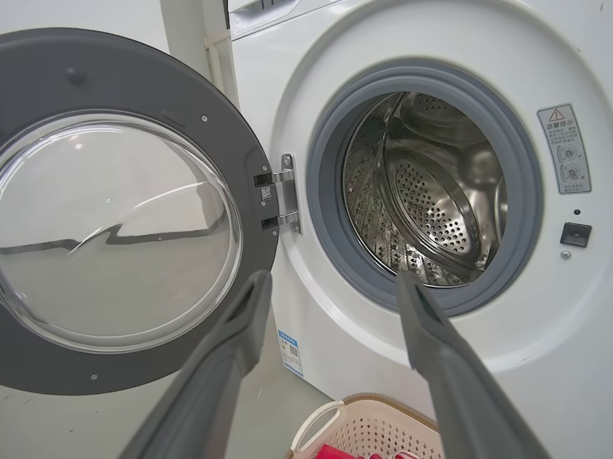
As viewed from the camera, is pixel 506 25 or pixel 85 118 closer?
pixel 506 25

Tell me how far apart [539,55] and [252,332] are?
34.5cm

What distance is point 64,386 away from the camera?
424 millimetres

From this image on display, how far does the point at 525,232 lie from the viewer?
320mm

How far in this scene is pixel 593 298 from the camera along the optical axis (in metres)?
0.280

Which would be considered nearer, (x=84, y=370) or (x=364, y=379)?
(x=84, y=370)

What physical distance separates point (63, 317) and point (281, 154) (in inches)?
15.71

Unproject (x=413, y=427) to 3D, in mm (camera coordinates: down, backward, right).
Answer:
(326, -478, 174)

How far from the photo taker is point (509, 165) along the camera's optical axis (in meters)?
0.315

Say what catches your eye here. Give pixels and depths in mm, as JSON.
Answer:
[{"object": "basket", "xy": [363, 408], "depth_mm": 523}]

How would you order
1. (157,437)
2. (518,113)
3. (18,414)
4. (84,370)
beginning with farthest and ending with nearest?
(18,414) > (84,370) > (518,113) > (157,437)

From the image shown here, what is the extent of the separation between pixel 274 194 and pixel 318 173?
0.084m

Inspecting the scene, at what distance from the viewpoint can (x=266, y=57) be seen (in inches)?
20.02

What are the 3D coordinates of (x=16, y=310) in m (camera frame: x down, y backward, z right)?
(0.100, -0.383, -0.357)

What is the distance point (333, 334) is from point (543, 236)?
1.271 ft

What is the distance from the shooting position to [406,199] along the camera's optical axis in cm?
82.8

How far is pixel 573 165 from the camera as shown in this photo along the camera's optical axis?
0.912 ft

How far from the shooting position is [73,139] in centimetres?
37.9
